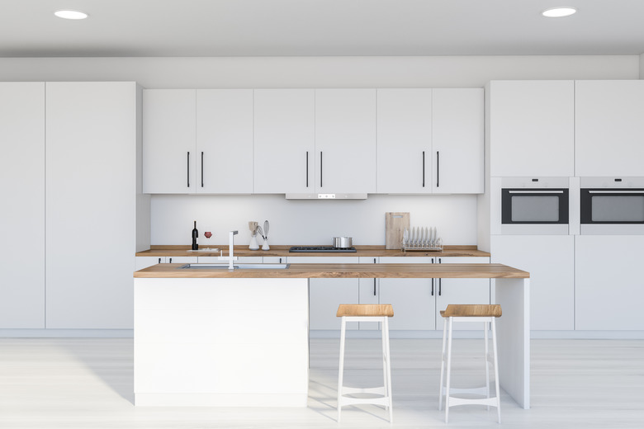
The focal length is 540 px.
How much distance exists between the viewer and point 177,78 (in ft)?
19.1

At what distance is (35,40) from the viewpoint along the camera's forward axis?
5184 millimetres

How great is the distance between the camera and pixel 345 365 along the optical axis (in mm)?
4434

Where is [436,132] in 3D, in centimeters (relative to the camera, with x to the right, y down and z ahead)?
(116, -83, 549)

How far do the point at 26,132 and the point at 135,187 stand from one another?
1201 mm

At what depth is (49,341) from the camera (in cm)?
518

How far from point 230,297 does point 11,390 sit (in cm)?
175

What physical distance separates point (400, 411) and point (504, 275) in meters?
1.06

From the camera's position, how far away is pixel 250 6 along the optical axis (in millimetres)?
4340

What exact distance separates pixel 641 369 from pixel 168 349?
143 inches

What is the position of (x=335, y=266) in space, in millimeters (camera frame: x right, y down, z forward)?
(93, 356, 3672)

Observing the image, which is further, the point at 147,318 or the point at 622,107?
the point at 622,107

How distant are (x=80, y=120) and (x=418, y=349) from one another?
3.91 m

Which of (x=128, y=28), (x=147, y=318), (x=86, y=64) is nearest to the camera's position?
(x=147, y=318)

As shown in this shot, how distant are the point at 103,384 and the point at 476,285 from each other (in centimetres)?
343

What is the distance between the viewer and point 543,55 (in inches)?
226

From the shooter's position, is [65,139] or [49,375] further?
[65,139]

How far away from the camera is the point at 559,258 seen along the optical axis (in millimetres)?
5258

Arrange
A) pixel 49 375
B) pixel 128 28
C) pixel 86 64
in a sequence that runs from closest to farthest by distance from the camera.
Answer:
pixel 49 375 < pixel 128 28 < pixel 86 64

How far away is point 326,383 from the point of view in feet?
12.8

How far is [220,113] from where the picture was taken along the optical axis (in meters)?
5.50

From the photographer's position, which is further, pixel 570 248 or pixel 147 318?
pixel 570 248

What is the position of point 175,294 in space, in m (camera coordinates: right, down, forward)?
(-0.91, 0.50, 3.37)
